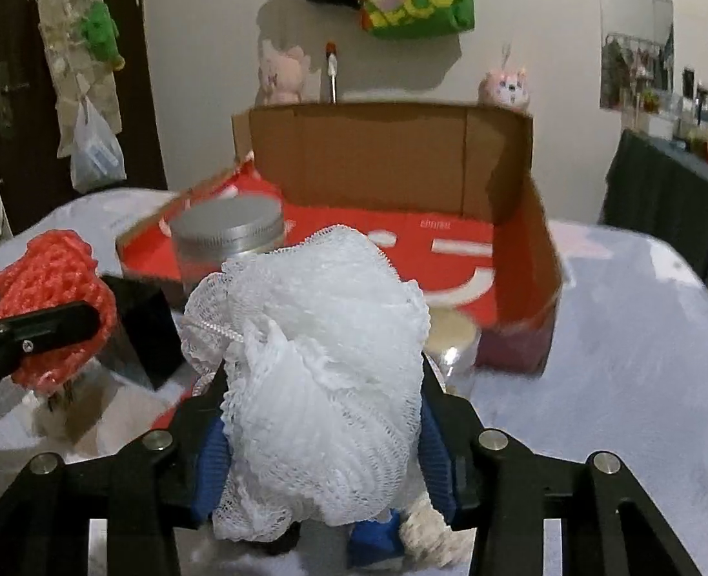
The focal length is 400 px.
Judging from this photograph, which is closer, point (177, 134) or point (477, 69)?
point (477, 69)

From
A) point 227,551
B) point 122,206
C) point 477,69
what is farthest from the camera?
point 477,69

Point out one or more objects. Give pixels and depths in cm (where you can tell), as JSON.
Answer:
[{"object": "red floor", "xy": [448, 243], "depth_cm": 41.8}, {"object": "black box", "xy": [139, 327], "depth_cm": 22.7}, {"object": "small jar", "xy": [455, 343], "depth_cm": 17.1}, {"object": "metal lid", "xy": [226, 237], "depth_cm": 16.3}, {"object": "pale table cover", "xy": [616, 431], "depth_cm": 19.8}, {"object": "white mesh bath pouf", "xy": [319, 385]}]

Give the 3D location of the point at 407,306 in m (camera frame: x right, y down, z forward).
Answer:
(0.014, 0.005, 0.104)

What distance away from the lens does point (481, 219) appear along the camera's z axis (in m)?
0.46

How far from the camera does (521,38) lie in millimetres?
994

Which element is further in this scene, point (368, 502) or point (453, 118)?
point (453, 118)

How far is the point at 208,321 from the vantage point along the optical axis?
108 mm

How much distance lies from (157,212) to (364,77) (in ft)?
3.55

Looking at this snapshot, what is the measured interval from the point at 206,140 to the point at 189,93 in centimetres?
21.9

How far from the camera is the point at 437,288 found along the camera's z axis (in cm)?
34.3

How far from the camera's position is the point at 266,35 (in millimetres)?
1201

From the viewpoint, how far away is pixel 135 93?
1.33 metres

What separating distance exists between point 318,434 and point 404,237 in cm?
36.4

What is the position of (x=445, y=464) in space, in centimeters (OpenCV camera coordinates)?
(1.9, 3.7, 7.6)

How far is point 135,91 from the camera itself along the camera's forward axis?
1.33 metres

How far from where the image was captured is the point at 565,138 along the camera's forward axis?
1121mm

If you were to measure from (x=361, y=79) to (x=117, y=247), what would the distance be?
114.7cm
